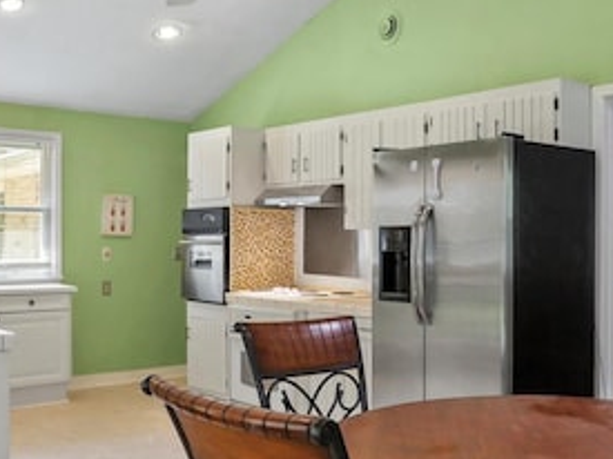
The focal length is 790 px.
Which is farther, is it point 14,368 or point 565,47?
point 14,368

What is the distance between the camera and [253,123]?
254 inches

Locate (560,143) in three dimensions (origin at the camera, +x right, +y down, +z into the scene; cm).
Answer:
(128, -43, 394)

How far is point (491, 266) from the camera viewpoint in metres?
3.61

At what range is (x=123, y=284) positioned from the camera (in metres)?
6.83

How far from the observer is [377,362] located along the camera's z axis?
13.6 ft

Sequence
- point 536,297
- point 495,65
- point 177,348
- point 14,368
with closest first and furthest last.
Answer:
point 536,297 < point 495,65 < point 14,368 < point 177,348

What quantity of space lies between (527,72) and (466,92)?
416mm

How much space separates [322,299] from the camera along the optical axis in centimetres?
514

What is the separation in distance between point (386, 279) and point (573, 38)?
5.32 feet

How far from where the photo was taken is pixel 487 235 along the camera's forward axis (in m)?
3.63

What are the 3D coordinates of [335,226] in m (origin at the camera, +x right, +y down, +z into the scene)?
(0.22, -0.02, 5.78)

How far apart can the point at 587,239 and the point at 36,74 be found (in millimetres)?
4098

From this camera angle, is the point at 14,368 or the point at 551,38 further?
the point at 14,368

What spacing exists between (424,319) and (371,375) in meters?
0.57

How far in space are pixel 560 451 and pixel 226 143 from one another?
450 cm

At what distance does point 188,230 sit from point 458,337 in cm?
299

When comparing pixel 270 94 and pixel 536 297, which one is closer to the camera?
pixel 536 297

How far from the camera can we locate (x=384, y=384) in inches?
163

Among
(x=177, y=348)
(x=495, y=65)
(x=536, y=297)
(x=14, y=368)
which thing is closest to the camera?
(x=536, y=297)

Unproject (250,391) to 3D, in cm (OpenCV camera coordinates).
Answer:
(-38, 112, 548)

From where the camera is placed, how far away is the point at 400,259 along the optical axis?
4.08 m

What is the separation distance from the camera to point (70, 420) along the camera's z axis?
217 inches
